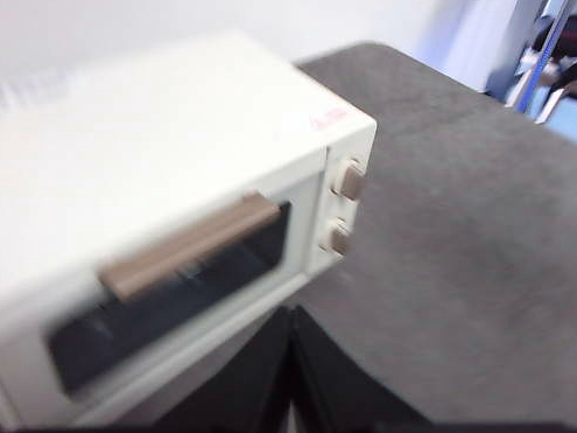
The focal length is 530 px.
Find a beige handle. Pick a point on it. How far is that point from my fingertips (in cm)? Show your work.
Where the fingertips would meet: pixel (294, 343), depth: about 12.3 cm
Beige handle: pixel (139, 271), depth: about 33.8 cm
Ahead = object depth - fingertip depth = 33.8 - 12.3 = 21.5 cm
Right of the fingertips: about -9.7 cm
Down from the fingertips: about 0.5 cm
Distance = sqrt(ahead^2 + right^2 + down^2) = sqrt(21.5^2 + (-9.7)^2 + 0.5^2) = 23.6 cm
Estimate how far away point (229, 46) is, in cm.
55.0
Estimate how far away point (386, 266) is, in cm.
63.6
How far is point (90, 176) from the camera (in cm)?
38.1
